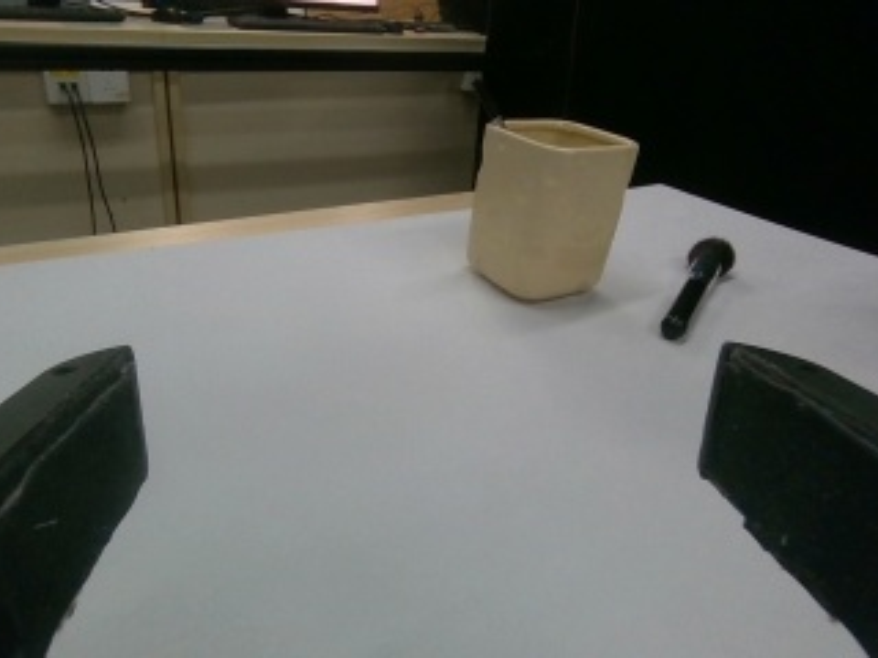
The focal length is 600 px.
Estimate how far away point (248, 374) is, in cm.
32.1
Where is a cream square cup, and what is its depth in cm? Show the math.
Position in the image: (547, 206)
Opposite edges: (472, 197), (615, 223)
Apparent size = sqrt((615 - 472)**2 + (223 - 197)**2) = 145 px
Physical size ~ 9.8 cm
Depth = focal length * physical size / apparent size = 600 * 9.8 / 145 = 40.6 cm
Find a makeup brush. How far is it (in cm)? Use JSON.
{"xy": [695, 283], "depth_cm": 42.9}
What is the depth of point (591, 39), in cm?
126.5
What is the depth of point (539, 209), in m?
0.38
